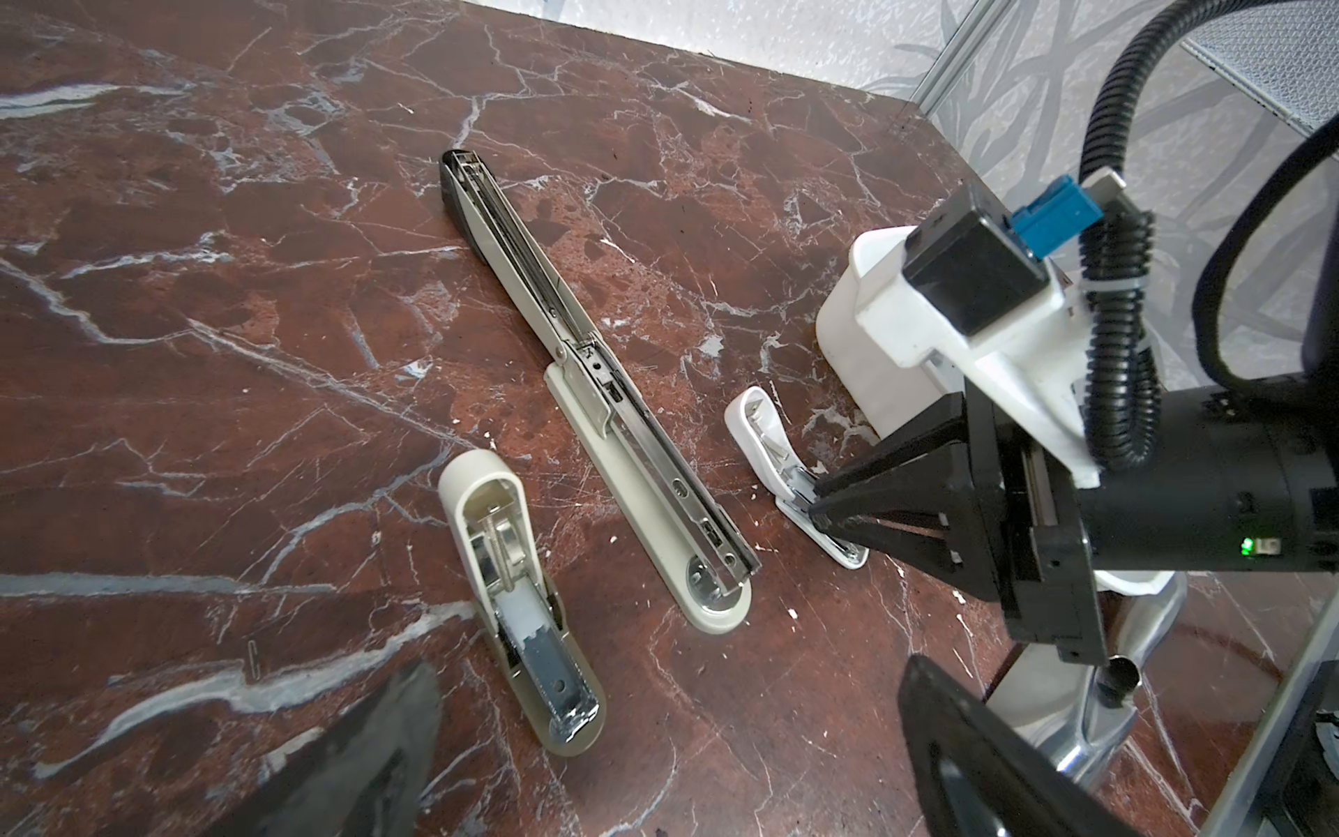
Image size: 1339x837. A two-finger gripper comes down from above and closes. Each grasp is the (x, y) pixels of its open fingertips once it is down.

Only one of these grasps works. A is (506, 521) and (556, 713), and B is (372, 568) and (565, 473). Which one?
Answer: B

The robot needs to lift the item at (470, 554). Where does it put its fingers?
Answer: [[408, 616], [573, 500]]

